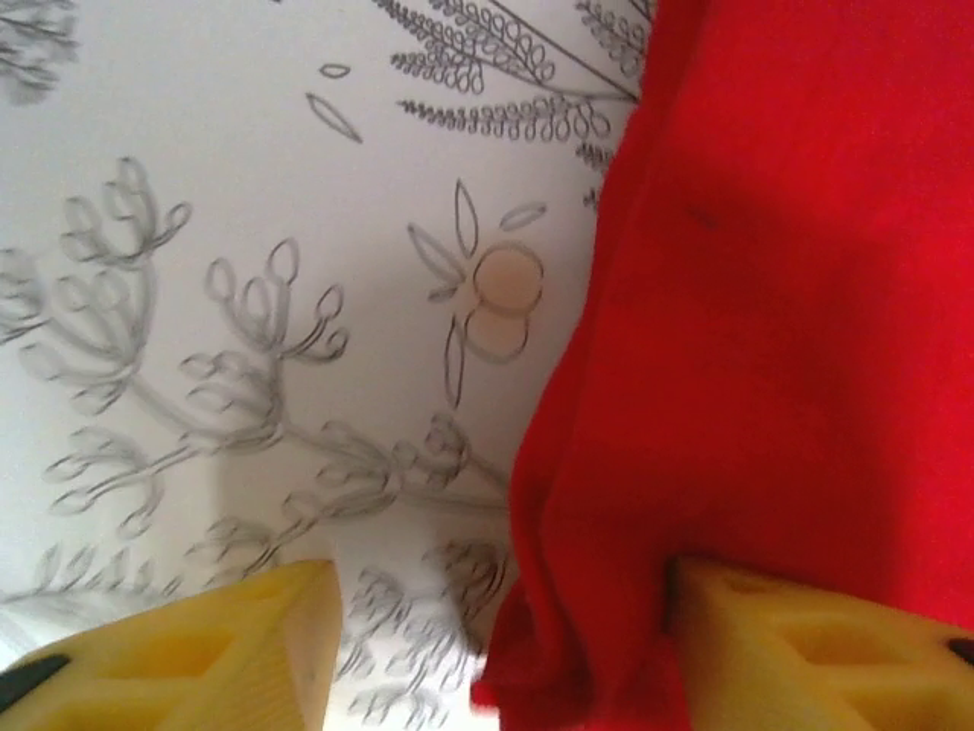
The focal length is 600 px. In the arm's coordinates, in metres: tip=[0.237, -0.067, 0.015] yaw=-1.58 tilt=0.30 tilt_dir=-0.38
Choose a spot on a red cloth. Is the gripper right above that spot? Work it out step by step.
Red cloth: at (758, 396)
Going straight down, the gripper lands at: (501, 573)
Gap right in the image ~ 0.035 m
Gap up in the image ~ 0.031 m
Image right, in the arm's axes = (cos(yaw), sin(yaw)) = (cos(-1.58), sin(-1.58)) = (-0.009, -1.000)
Image up, in the arm's axes = (-sin(yaw), cos(yaw)) = (1.000, -0.009)
Move = gap right * image right + gap up * image up = 0.035 * (-0.009, -1.000) + 0.031 * (1.000, -0.009) = (0.031, -0.035) m
Goal = tip + move = (0.237, -0.067) + (0.031, -0.035) = (0.268, -0.102) m
Length of the move = sqrt(0.031**2 + (-0.035)**2) = 0.047 m
Lined up (within 0.02 m)? 0.047 >= 0.02, so no
